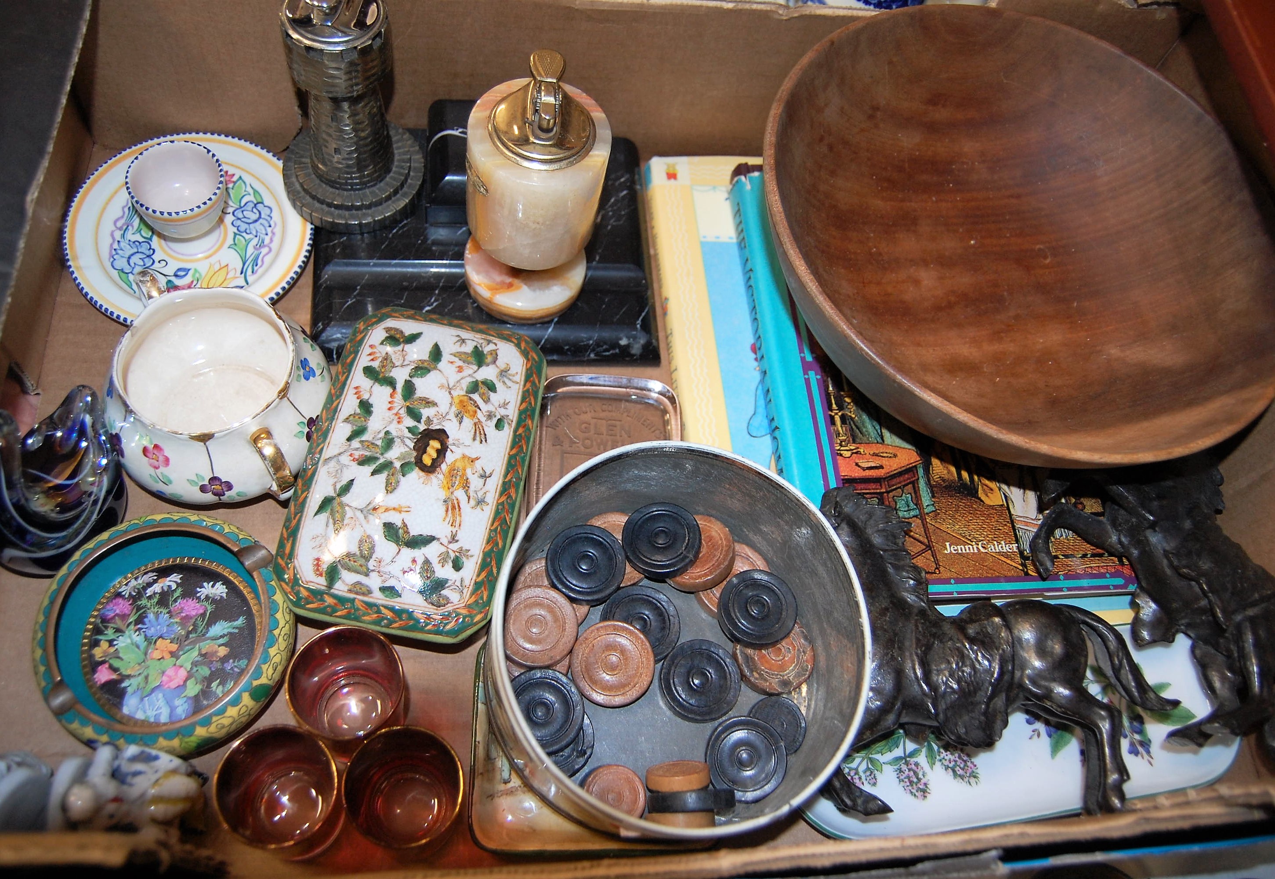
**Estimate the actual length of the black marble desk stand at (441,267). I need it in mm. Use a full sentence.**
Physically, the black marble desk stand at (441,267) is about 153 millimeters in length.

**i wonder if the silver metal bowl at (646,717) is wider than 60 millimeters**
Yes.

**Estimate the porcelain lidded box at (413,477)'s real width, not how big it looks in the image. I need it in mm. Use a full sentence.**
Width-wise, the porcelain lidded box at (413,477) comes in at 81 millimeters.

